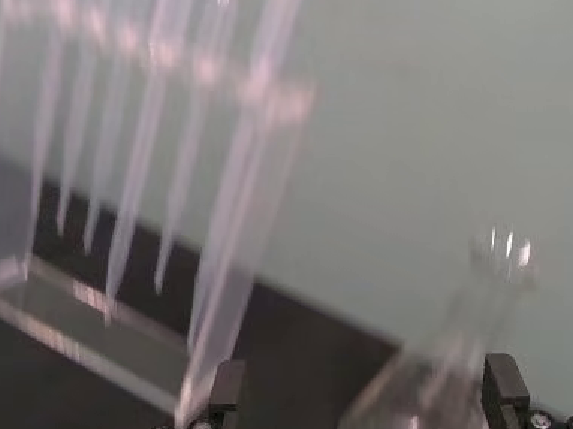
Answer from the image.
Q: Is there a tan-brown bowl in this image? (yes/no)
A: No
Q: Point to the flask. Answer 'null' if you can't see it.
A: column 437, row 410
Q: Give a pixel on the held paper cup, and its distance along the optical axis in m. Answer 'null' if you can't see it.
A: null
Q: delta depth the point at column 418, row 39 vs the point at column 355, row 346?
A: Around 0.19 m
